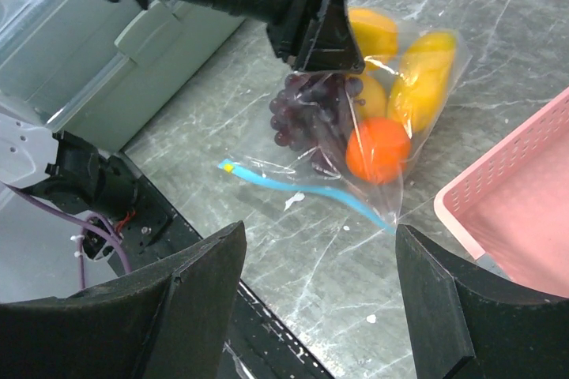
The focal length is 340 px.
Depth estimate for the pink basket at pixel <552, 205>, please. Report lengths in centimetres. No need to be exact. 35 centimetres
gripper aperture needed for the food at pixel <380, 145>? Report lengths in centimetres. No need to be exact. 7 centimetres
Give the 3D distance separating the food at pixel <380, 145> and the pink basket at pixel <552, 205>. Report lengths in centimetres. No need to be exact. 19 centimetres
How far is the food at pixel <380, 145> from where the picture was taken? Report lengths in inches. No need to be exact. 14 inches
